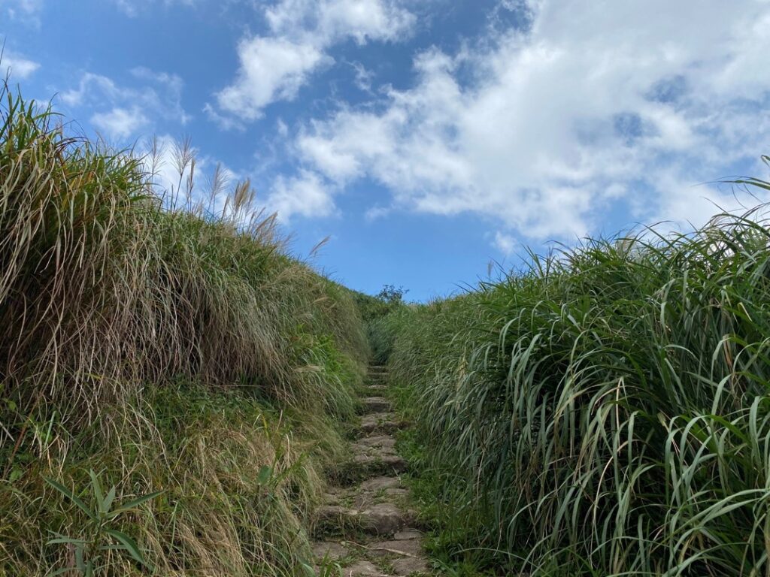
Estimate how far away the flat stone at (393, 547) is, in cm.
289.8
